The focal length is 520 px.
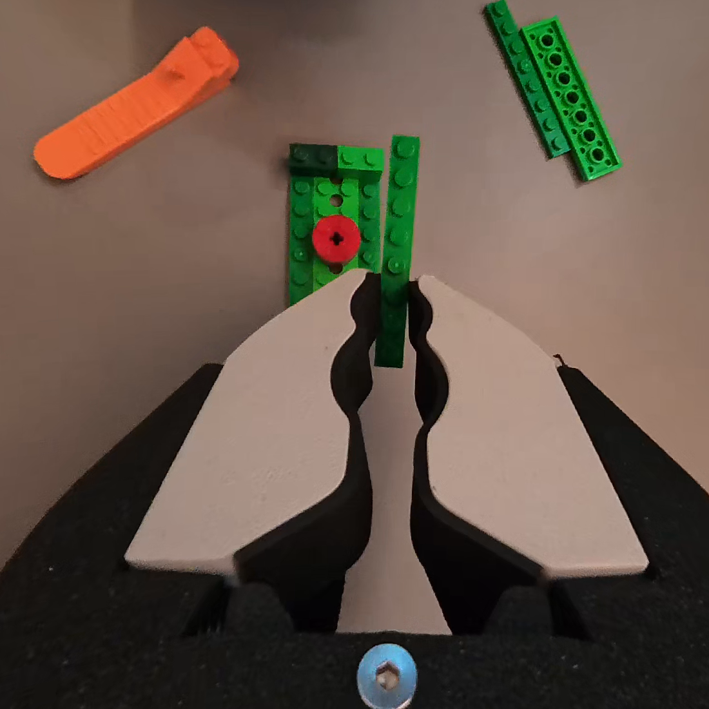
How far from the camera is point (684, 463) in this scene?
19.5 cm

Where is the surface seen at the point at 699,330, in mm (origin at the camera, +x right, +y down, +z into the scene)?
(137, -10, 196)

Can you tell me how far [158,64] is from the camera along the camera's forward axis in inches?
7.14

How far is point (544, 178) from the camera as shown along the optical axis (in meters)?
0.192

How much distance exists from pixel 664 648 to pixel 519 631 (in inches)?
0.61

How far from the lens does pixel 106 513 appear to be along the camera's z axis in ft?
0.239

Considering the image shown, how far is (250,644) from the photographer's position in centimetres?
5.5

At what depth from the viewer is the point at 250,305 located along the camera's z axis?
7.23 inches

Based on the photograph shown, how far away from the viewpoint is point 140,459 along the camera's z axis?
80 millimetres

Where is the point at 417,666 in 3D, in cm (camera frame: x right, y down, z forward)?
(0.6, 3.0, 5.2)

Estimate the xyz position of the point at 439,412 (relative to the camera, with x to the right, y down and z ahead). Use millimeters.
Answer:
(14, 9, 85)

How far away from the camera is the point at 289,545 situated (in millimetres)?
68

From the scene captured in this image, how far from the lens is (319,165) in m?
0.172

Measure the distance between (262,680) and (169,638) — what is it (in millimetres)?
13
